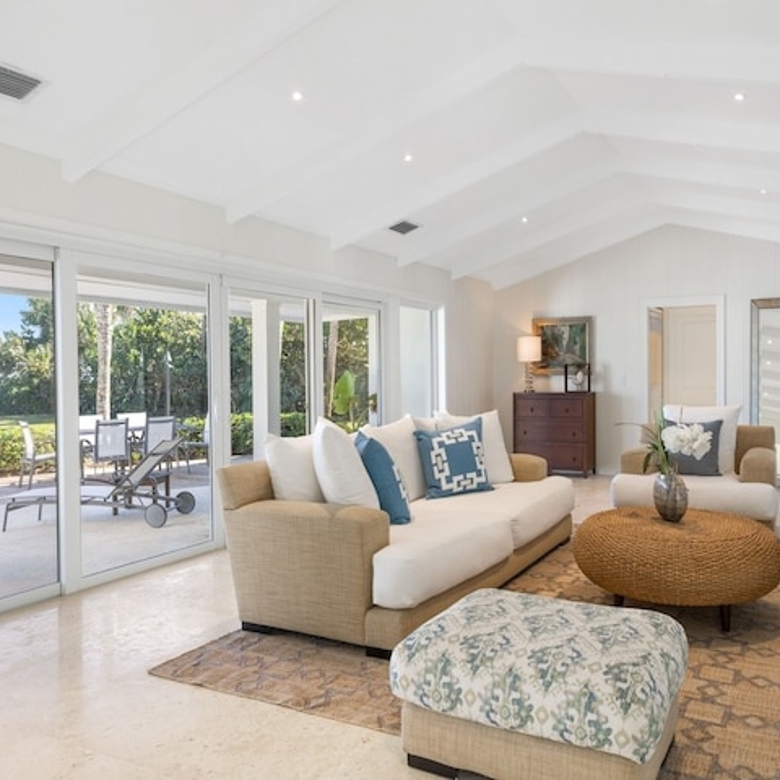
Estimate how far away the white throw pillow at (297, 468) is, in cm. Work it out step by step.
Endpoints: (285, 437), (298, 501)
Actual span ≈ 30.8 cm
Span in pixels = sqrt((298 - 285)^2 + (501 - 437)^2) = 65 px
Focal length ≈ 670 px
Depth = focal length * actual span / span in pixels = 670 * 30.8 / 65 = 317.5 cm
